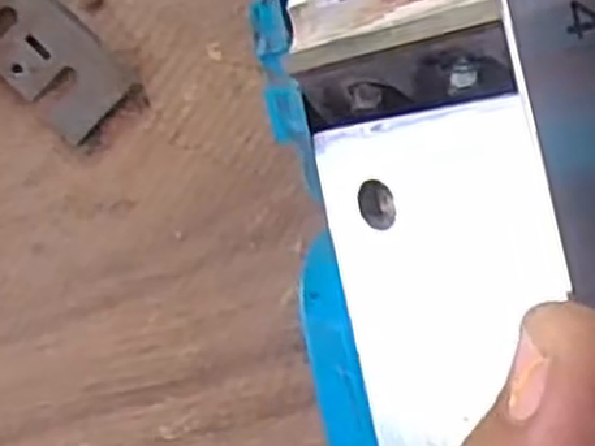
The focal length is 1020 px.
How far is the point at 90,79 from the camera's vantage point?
11.87 inches

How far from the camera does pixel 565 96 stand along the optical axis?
13.6 centimetres

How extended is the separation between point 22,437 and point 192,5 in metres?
0.143

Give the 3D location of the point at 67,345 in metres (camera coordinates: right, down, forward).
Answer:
(-0.071, 0.038, 0.311)

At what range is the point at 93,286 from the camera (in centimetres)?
30.9

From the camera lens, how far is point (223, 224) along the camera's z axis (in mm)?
308

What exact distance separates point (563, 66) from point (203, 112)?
181mm

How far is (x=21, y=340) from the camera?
310mm

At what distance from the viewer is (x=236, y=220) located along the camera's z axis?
1.014 ft

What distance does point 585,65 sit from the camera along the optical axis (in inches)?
5.50

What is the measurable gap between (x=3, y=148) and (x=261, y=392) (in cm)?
10.8

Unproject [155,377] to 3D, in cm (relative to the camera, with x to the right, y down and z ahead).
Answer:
(-4.3, 4.7, 31.1)

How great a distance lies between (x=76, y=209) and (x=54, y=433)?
70 mm

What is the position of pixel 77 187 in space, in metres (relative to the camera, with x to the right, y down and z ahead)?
(-0.067, -0.011, 0.306)

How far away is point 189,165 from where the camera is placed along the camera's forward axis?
0.306 m

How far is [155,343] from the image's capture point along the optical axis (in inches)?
12.22

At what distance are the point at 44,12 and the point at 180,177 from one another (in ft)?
0.213
